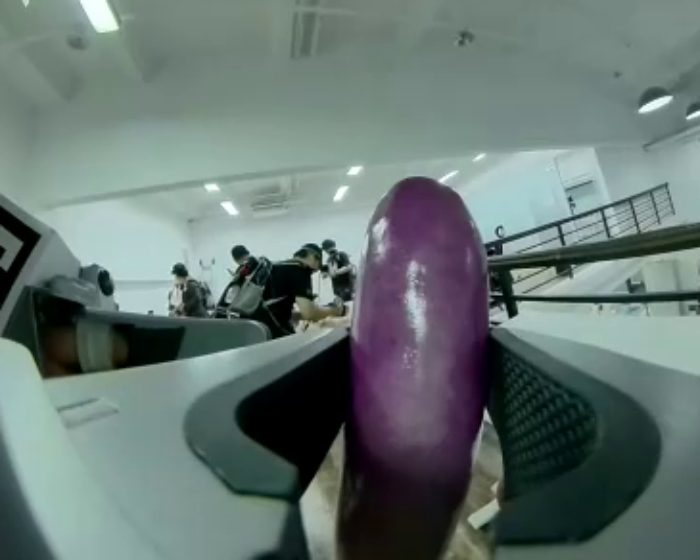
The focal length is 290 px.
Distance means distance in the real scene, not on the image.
- the spot at pixel (303, 100) / the spot at pixel (513, 131) distance: 2.7 m
- more distant of the spot at pixel (513, 131) / the spot at pixel (279, 48): the spot at pixel (513, 131)
- Euclidean distance the spot at pixel (158, 135) to the spot at pixel (585, 250): 3.4 m
- the spot at pixel (582, 282) or the spot at pixel (303, 100) nearer camera: the spot at pixel (303, 100)
- the spot at pixel (585, 250) depth from viewpoint: 0.9 m
- the spot at pixel (179, 77) camera range: 2.4 m
- distance camera to the spot at pixel (158, 135): 2.4 m
- measured distance the spot at pixel (279, 48) to the spot at pixel (179, 77): 1.1 m
